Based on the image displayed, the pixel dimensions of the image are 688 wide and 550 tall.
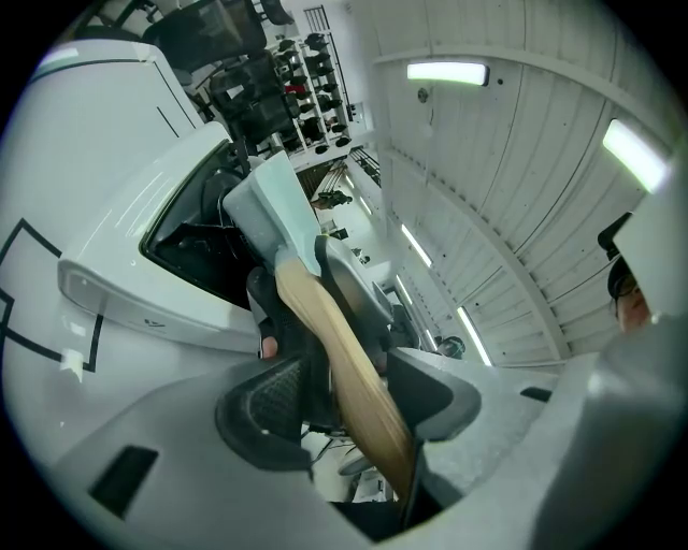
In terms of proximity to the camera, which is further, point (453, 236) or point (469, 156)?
point (453, 236)

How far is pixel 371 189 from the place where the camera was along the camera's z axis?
4.52 m

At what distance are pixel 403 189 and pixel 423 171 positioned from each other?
1.07 metres

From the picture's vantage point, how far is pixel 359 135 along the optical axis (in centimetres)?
263.3

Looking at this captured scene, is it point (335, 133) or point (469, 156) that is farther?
point (335, 133)

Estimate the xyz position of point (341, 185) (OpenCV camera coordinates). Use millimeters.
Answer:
(-131, -2792, 4764)

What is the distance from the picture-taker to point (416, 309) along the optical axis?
4896 millimetres

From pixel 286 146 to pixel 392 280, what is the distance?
4424 millimetres

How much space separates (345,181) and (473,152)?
399.9cm

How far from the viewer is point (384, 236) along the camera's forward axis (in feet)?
15.33

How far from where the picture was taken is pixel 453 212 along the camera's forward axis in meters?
2.26

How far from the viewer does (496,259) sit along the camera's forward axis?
1734 millimetres

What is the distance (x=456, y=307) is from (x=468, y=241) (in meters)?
1.67

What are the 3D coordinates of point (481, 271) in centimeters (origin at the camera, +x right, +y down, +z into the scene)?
(211.4, -3.5, 210.8)

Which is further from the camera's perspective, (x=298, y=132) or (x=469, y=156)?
(x=298, y=132)

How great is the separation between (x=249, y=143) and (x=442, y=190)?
2665 mm

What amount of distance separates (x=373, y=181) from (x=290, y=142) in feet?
10.33

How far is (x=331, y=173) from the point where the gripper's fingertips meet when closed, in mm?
5747

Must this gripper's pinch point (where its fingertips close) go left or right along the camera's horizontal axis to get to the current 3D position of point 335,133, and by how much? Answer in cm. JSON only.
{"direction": "left", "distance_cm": 17.0}

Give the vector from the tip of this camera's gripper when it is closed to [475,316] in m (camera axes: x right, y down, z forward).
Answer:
(2.532, 0.787, 2.514)

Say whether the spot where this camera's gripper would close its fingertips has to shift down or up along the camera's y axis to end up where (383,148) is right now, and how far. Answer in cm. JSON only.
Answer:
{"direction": "up", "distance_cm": 285.2}

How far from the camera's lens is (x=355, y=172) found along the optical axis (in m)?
4.68

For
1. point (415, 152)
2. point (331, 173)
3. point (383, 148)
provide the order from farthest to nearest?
point (331, 173) → point (383, 148) → point (415, 152)

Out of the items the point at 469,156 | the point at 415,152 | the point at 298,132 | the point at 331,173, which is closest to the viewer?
the point at 469,156

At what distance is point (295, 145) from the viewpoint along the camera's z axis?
2.14 m

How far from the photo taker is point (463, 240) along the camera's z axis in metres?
2.27

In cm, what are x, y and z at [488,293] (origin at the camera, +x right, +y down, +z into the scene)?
(231.4, 33.0, 212.2)
